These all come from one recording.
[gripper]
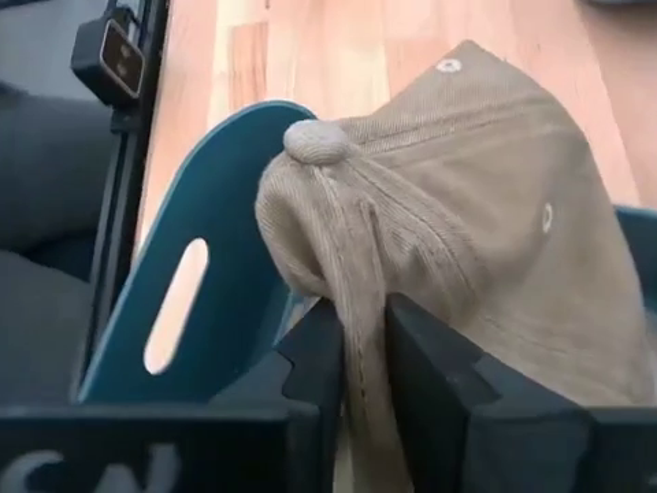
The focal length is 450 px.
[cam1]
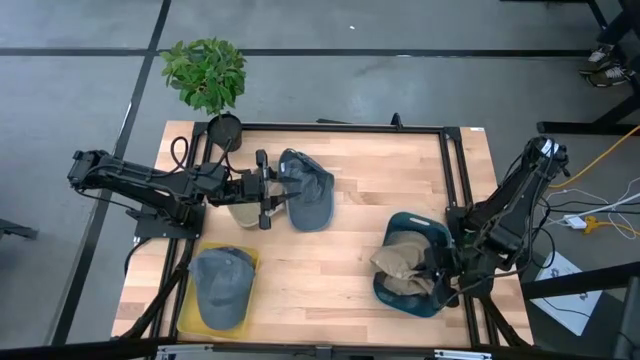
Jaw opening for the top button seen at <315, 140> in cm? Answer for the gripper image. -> The top button seen at <315, 140> is roughly 1.5 centimetres across.
